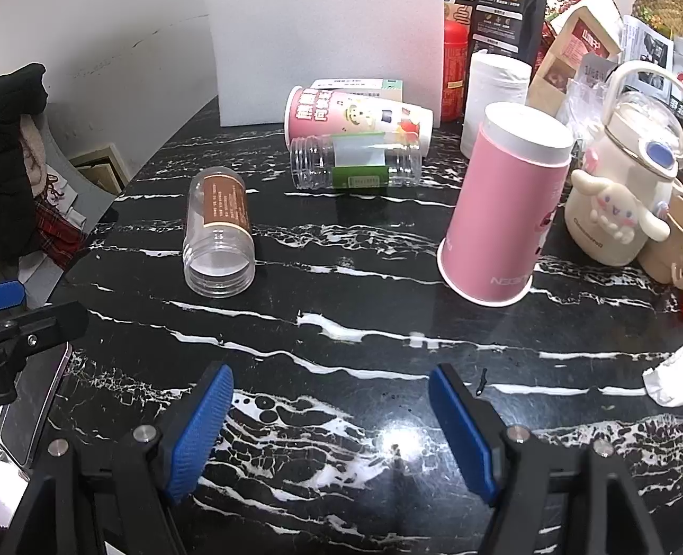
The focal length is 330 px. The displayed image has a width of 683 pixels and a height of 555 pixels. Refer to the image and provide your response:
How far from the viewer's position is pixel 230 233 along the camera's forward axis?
0.781 feet

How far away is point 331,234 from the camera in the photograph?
0.996 feet

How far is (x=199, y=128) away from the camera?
502mm

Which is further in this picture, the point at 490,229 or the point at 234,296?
the point at 234,296

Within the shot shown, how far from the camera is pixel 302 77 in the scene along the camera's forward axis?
407mm

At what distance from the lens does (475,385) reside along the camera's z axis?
205mm

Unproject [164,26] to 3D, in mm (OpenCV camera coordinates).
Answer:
(-402, -584, 498)

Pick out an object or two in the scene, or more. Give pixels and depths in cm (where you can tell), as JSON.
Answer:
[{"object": "white foam board", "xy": [326, 35], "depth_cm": 35.5}, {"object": "pink paper cup", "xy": [504, 208], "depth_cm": 18.3}, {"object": "brown label", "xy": [227, 200], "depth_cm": 26.0}, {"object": "black marble table", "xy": [332, 363], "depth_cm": 22.5}, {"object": "green label", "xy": [356, 162], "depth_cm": 30.2}, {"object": "white kettle", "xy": [634, 189]}]

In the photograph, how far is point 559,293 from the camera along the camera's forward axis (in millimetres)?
243

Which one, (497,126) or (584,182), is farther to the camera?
(584,182)

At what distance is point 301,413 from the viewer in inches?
7.99

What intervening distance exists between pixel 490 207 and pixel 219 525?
0.887 feet

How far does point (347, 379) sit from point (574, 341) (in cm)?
18.8

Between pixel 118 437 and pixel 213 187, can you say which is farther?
pixel 213 187

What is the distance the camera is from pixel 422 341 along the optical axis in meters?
0.230

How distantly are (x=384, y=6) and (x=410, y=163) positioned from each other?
0.766 ft

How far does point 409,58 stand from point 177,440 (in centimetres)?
45.6

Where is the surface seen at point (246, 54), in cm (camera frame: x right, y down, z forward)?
(-14.0, -33.9, 39.3)
